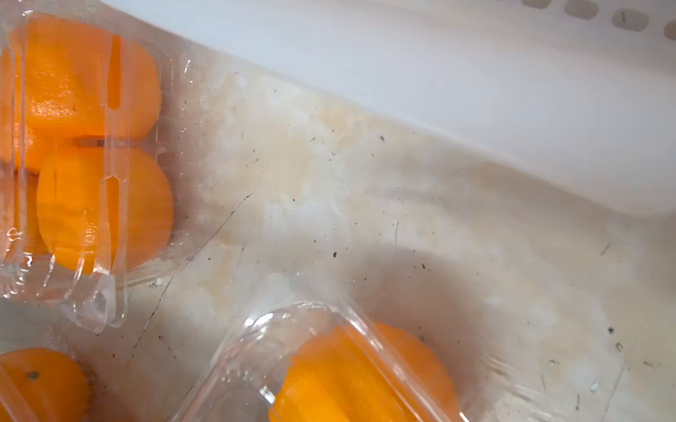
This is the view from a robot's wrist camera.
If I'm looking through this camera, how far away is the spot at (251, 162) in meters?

0.233 metres

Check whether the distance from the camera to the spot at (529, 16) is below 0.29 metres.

Yes

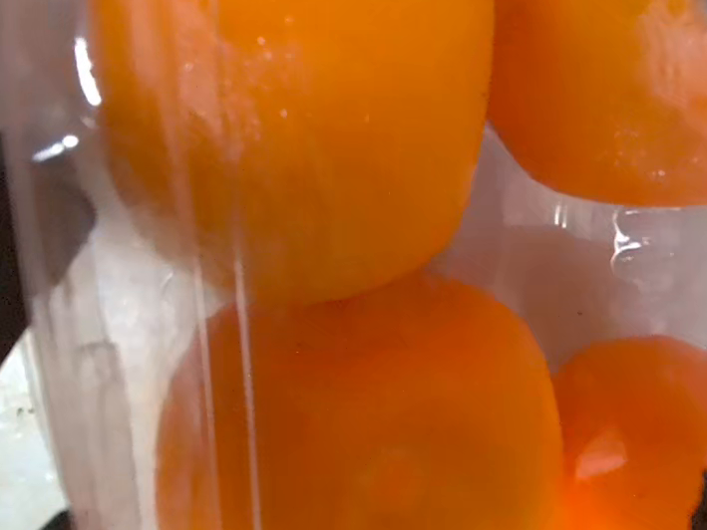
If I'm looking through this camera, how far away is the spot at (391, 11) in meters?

0.084 metres

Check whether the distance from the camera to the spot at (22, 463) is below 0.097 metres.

No

